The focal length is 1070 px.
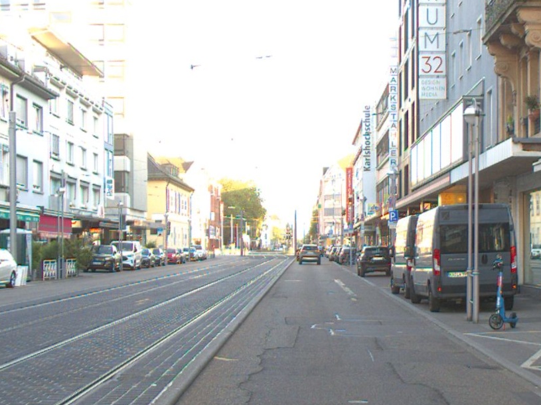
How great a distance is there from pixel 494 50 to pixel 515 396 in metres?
24.7

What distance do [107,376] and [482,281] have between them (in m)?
14.7

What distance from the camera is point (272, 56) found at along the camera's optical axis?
86.7 ft

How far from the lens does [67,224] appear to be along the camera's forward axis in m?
66.6

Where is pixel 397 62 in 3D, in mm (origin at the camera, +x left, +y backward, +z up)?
(-9301, -78613, 9774)

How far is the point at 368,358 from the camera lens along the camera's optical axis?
14.9 meters

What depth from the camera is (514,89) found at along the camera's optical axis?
34.6 metres

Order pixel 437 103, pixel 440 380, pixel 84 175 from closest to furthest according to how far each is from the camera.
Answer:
pixel 440 380 < pixel 437 103 < pixel 84 175

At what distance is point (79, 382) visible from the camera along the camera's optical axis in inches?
454

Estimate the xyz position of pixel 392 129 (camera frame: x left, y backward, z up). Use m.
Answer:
(-8.98, -78.42, 5.12)

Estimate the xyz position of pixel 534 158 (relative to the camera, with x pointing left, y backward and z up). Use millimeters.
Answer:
(-7030, -28203, 1111)

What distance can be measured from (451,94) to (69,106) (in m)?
34.4

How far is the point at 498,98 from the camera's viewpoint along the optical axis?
3804 cm

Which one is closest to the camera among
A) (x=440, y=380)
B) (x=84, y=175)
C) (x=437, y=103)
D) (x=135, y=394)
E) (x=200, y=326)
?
(x=135, y=394)

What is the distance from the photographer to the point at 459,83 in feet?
157

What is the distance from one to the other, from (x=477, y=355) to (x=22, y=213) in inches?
1688

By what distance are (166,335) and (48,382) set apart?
6136 millimetres

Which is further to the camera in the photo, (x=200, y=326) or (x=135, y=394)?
(x=200, y=326)

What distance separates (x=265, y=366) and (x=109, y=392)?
3374 mm

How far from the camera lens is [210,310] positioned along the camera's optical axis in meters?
24.6

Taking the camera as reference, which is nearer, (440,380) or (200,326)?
(440,380)

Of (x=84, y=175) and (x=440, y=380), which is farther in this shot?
(x=84, y=175)

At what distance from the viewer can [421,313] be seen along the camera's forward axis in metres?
25.5
